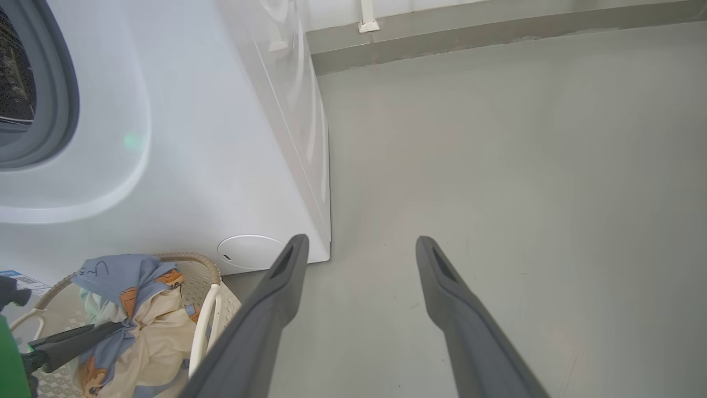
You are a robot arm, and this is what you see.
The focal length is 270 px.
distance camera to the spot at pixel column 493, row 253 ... 0.424 m
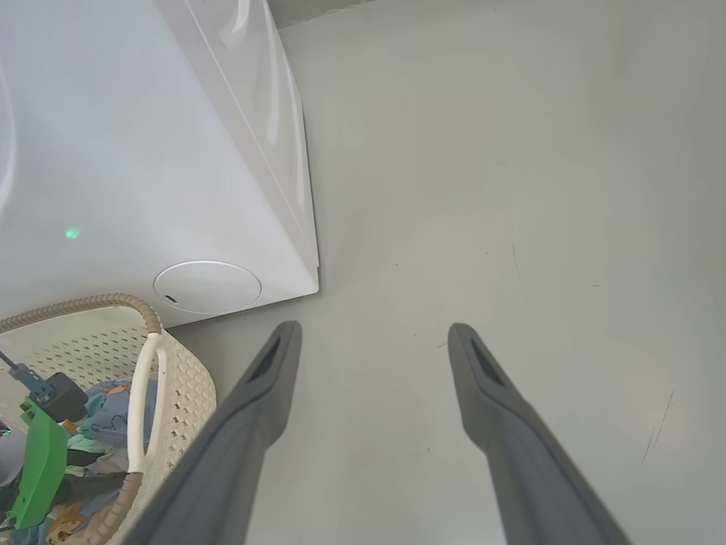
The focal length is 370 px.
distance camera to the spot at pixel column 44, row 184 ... 0.260 m
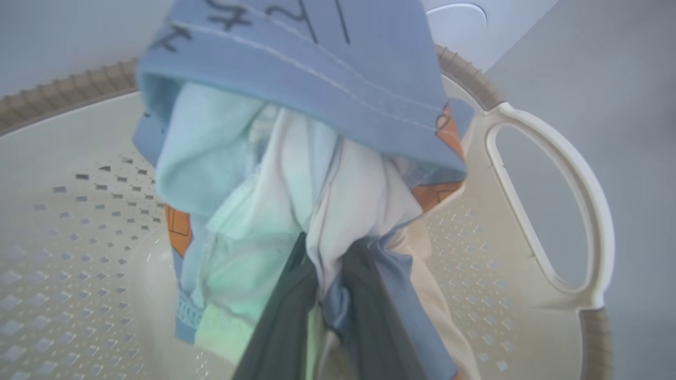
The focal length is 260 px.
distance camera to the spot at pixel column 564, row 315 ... 0.114 m
